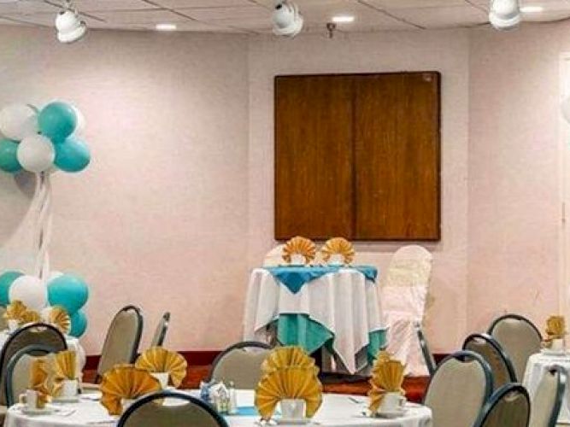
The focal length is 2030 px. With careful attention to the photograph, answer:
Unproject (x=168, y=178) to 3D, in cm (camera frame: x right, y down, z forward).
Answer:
(-81, -24, 1413)

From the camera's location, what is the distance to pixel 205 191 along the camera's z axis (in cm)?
1427

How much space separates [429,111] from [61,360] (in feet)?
24.0

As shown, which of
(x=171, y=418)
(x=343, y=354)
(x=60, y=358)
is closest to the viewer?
(x=171, y=418)

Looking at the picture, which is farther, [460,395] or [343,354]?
[343,354]

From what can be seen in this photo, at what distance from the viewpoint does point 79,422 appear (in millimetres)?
6523

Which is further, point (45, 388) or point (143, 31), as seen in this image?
point (143, 31)

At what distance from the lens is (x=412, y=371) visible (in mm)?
13453

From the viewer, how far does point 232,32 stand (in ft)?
46.4

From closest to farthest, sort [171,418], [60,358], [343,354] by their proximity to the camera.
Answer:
[171,418] < [60,358] < [343,354]

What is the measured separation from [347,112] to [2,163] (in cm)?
254

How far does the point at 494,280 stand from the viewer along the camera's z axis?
13.9 m

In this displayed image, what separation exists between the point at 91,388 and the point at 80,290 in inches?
175

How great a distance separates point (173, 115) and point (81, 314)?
1751 mm

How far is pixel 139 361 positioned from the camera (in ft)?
23.2

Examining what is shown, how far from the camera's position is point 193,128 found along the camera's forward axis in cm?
1415

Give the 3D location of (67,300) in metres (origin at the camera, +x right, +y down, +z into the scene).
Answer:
(-1.38, 0.55, 12.76)

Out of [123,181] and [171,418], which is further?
[123,181]

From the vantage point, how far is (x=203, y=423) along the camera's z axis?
5848mm

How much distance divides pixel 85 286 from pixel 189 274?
5.05 ft

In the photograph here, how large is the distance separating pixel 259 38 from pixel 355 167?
1142mm

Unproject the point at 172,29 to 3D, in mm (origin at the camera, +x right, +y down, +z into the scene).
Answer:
(-760, -1244, 13678)

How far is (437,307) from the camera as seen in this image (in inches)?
559
